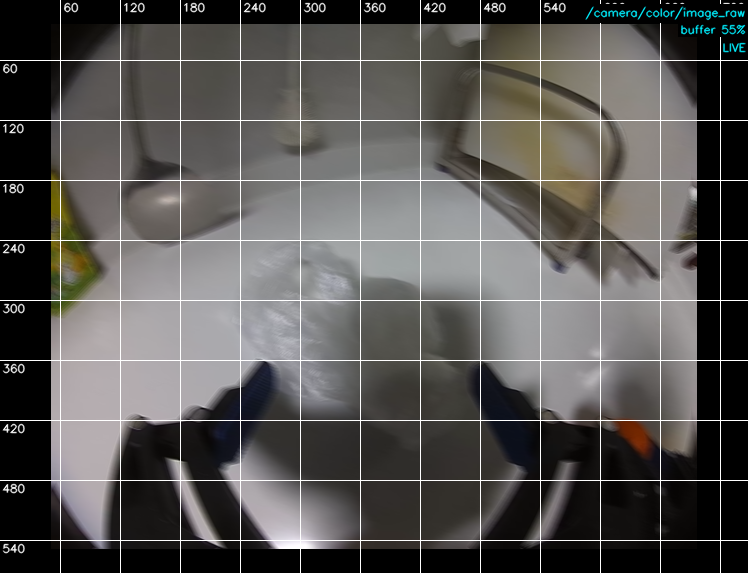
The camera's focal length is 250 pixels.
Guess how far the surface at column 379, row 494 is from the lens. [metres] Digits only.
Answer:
0.091
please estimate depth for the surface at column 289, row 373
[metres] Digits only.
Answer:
0.111
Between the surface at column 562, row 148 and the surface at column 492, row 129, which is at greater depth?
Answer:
surface at column 492, row 129
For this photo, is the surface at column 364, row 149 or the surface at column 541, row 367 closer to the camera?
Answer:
surface at column 541, row 367
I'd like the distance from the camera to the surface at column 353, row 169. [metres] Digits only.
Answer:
0.270
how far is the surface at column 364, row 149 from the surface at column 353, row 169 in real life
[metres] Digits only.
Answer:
0.029
